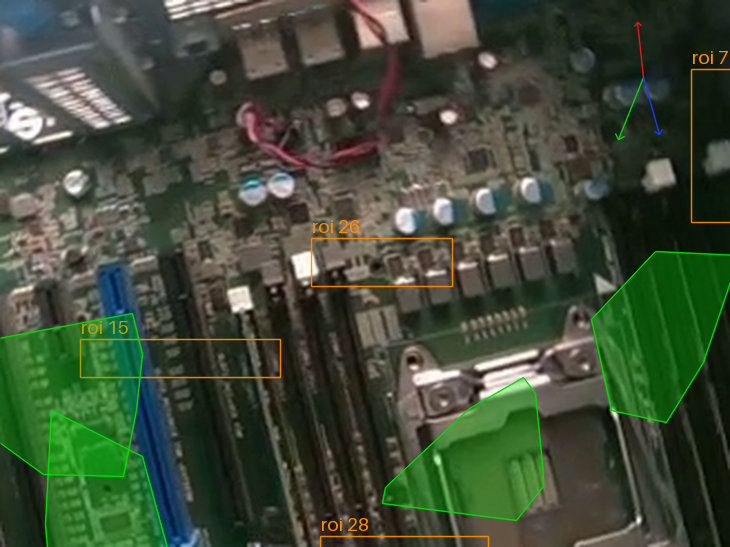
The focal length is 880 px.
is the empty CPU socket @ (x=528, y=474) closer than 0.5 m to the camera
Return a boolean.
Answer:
True
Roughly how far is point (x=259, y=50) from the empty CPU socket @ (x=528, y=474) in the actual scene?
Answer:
0.162 m
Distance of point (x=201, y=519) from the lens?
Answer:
0.287 m
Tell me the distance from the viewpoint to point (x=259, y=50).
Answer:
0.269 m
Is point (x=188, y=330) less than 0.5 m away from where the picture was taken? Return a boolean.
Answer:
True
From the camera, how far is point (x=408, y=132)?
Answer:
0.291 m
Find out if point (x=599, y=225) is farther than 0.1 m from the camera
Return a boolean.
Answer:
True
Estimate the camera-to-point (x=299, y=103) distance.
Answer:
0.285 m
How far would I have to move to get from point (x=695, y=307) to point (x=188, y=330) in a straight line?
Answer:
0.166 m
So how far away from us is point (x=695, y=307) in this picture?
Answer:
0.302 m
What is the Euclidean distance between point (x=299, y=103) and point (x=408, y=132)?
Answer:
0.037 m
